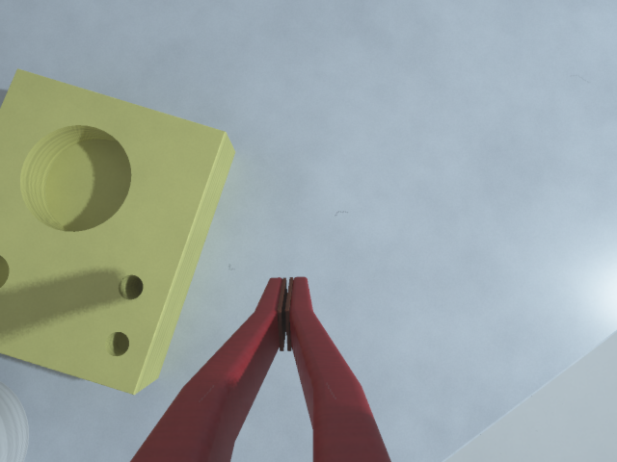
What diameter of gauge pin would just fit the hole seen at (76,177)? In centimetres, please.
5 cm.
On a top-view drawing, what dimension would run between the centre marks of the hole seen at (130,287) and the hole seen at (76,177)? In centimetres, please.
6 cm.
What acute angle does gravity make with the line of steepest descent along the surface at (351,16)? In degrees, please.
90 deg.
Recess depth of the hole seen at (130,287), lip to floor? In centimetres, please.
2 cm.
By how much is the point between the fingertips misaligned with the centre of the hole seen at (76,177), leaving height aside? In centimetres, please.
12 cm.
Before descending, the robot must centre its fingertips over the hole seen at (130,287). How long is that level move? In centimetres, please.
8 cm.
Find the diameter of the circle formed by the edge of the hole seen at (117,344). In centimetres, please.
1 cm.
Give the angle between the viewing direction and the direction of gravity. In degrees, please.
7 deg.
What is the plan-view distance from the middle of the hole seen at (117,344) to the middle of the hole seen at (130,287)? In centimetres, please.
3 cm.
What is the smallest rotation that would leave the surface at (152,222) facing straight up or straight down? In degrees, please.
0 deg.
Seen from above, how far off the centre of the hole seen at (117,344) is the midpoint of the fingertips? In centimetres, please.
8 cm.
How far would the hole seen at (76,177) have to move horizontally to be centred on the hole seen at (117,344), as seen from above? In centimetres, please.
8 cm.
